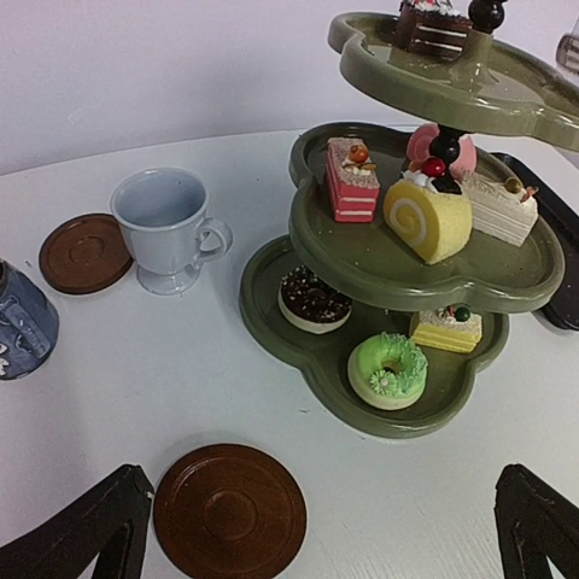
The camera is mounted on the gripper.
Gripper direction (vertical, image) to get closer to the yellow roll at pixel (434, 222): up.
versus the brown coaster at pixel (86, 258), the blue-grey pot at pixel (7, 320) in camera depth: closer
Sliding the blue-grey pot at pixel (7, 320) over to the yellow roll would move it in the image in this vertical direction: up.
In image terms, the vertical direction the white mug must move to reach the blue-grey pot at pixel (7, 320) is down.
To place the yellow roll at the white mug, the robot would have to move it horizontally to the left in the image.
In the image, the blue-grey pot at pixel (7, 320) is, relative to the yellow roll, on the left.
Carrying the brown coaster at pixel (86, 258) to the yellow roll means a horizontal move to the right in the frame.
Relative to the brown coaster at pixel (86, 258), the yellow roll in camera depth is closer.
